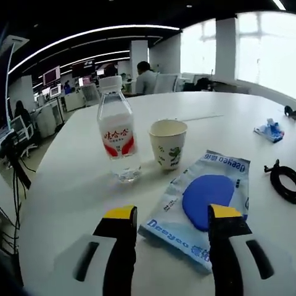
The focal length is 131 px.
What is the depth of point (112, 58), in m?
4.265
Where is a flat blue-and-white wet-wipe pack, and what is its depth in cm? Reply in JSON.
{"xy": [174, 226], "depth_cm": 15.0}
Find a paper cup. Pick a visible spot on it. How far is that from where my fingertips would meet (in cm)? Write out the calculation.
Where the fingertips would meet: pixel (165, 202), depth: about 12.4 cm
Paper cup: pixel (168, 143), depth: about 20.9 cm
Ahead = object depth - fingertip depth = 20.9 - 12.4 = 8.5 cm
Right of the fingertips: about 0.2 cm
Down from the fingertips: about -6.5 cm
Straight-line distance = sqrt(ahead^2 + right^2 + down^2) = sqrt(8.5^2 + 0.2^2 + (-6.5)^2) = 10.7 cm
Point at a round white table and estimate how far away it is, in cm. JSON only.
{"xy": [81, 185], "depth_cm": 21.5}
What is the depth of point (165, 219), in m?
0.161
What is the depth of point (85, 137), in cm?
38.2
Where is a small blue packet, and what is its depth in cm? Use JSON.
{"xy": [269, 130], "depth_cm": 34.7}
